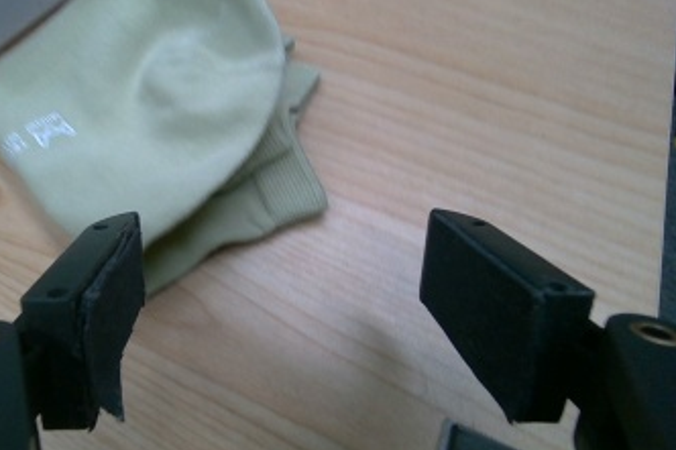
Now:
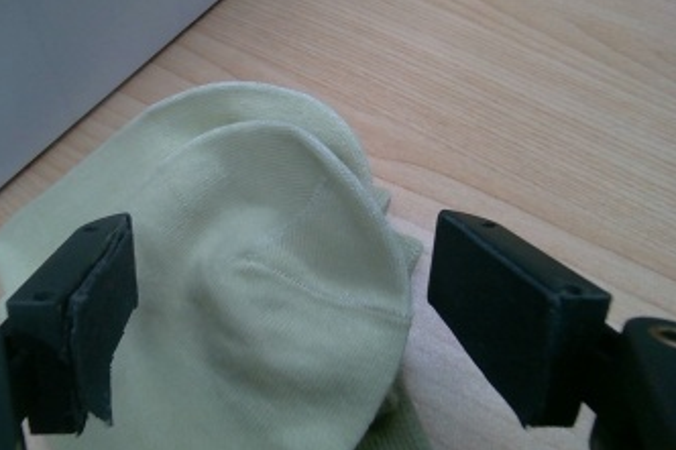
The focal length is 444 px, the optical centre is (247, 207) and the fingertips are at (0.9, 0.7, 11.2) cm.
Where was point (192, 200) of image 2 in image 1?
[135, 29]
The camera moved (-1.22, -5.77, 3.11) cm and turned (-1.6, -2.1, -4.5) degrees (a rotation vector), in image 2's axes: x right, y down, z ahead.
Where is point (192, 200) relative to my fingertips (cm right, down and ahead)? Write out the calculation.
Same point in image 1: (135, 29)
Lens distortion: small
Without the rotation = (135, 29) rotated by (1.6, 2.1, 4.5) degrees = (166, 8)
Shift in y = 8 − 200 = -192 px
Pixels from centre = 8 − 207 = -199 px
Depth = (focal length × move down − pixels from centre × move ahead) / shift = (444 × (-5.77) − (-199) × 3.11) / (-192) = (-2561.88 − (-618.89)) / (-192) = -1942.99 / (-192) = 10.1 cm
Right of the camera = (x − centre x) × depth / focal length = (192 − 247) × 10.1 / 444 = -1.3 cm
Down from the camera = (y − centre y) × depth / focal length = (200 − 207) × 10.1 / 444 = -0.2 cm
Offset = (right, down, depth) − fingertips = (-1.3, -0.2, 10.1) − (0.9, 0.7, 11.2) = (-2.2, -0.9, -1.1) cm
Would closing now pinch that exact spot? maybe
